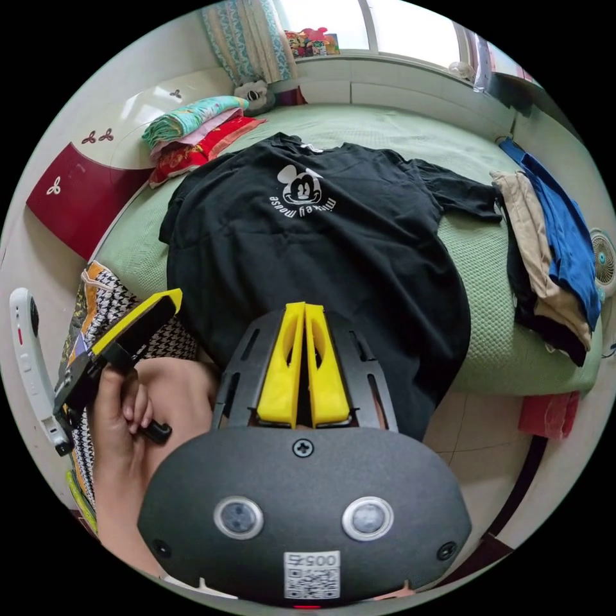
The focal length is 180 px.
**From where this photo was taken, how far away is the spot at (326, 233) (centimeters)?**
The spot at (326, 233) sits about 25.9 cm away.

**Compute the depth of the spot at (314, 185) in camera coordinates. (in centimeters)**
Depth: 28.5 cm.

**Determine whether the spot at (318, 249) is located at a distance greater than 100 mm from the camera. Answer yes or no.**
Yes

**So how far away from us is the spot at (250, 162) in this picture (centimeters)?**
Looks like 32.9 cm.

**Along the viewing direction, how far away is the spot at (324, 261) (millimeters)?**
Approximately 247 mm.

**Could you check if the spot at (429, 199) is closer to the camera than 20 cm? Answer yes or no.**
No

